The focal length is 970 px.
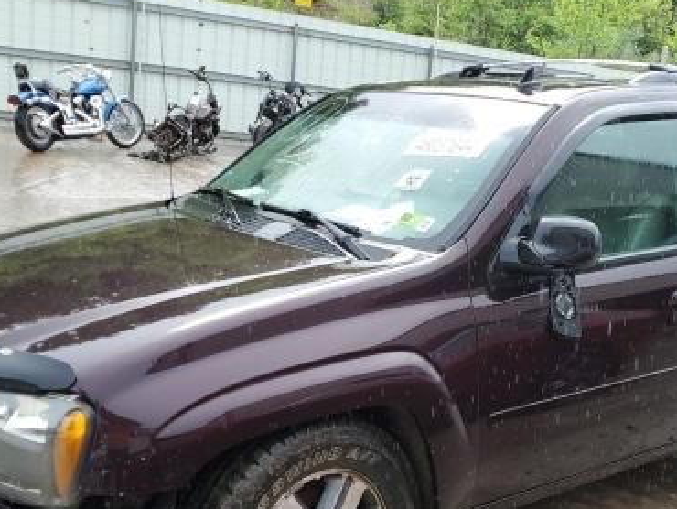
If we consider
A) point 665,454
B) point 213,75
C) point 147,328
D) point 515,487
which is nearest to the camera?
point 147,328

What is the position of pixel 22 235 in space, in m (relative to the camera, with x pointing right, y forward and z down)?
(-1.14, 3.56, -0.07)

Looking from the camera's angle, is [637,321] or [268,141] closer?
[637,321]

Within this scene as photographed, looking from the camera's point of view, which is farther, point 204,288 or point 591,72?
point 591,72

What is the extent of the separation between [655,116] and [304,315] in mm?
1775

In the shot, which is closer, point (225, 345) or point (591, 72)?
point (225, 345)

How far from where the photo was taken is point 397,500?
2.86 meters

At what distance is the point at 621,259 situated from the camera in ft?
11.2

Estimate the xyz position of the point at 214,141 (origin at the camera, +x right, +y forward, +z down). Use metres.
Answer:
(-2.01, 16.10, -1.82)

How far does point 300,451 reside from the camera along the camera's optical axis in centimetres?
262

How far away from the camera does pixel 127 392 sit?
93.3 inches

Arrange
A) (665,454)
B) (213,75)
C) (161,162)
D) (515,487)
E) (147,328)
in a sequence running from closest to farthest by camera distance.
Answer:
(147,328) < (515,487) < (665,454) < (161,162) < (213,75)

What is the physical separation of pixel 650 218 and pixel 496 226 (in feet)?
2.66

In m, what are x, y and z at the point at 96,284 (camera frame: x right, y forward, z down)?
(-0.71, 2.86, 0.09)

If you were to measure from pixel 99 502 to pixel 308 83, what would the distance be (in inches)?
638

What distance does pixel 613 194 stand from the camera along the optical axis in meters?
3.49

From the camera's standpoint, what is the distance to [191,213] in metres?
3.75

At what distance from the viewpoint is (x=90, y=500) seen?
94.7 inches

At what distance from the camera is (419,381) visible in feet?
9.22

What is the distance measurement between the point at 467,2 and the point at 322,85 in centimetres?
1902

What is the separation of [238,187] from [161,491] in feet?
5.78

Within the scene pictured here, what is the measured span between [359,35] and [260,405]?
54.5ft

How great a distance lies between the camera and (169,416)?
7.82 feet
